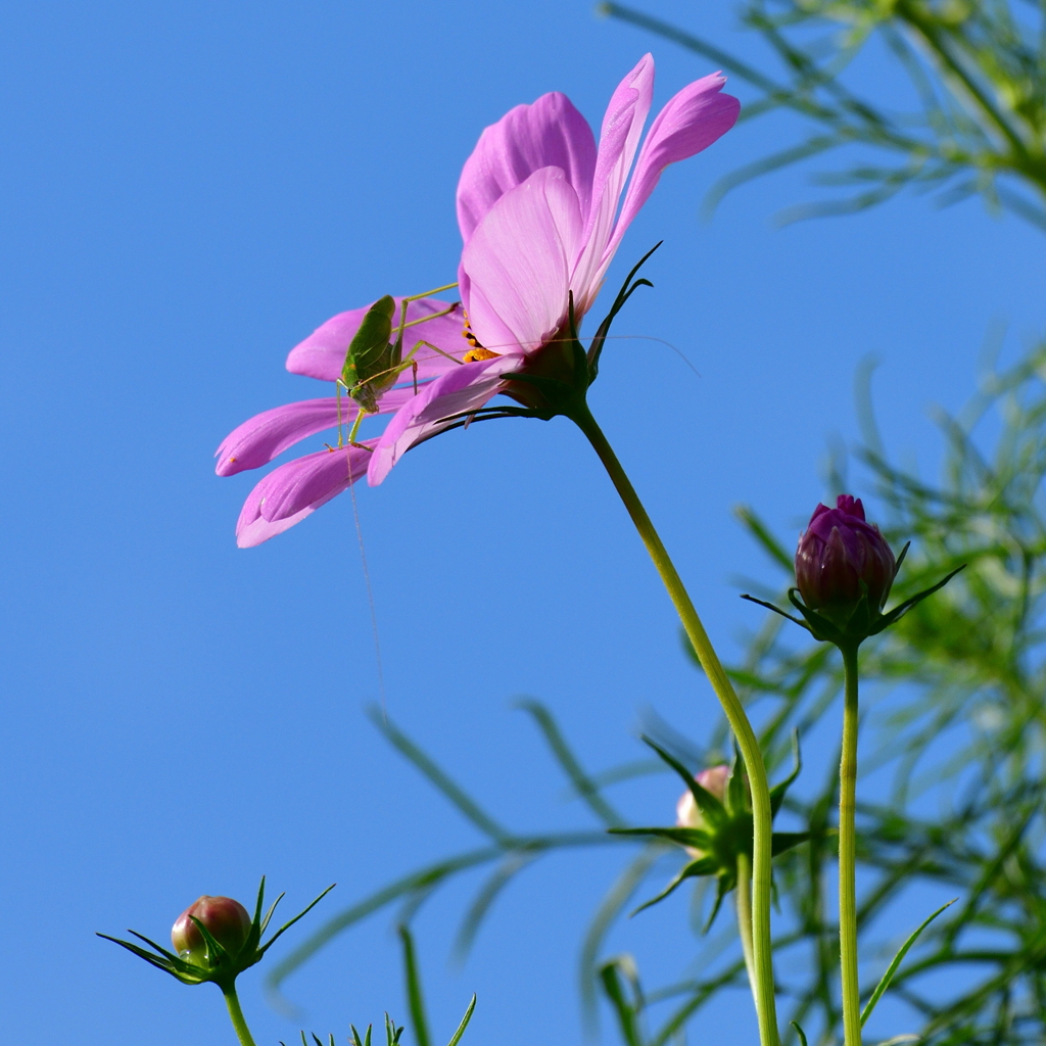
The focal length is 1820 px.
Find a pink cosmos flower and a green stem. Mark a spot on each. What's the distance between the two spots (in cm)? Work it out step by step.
Pink cosmos flower: pixel (502, 280), depth ≈ 18.9 cm
Green stem: pixel (746, 917), depth ≈ 18.9 cm
Offset in the image plane ≈ 7.1 cm
Depth offset = 18.9 - 18.9 = 0.0 cm
Distance = √(offset in the image plane² + depth offset²) = √(7.1² + 0.0²) = 7.1 cm
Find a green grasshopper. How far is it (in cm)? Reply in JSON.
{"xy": [381, 354], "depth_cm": 21.5}
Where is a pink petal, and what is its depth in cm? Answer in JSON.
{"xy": [613, 172], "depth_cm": 18.9}
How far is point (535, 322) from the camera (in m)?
0.19
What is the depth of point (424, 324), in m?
0.23
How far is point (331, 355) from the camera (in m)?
0.23
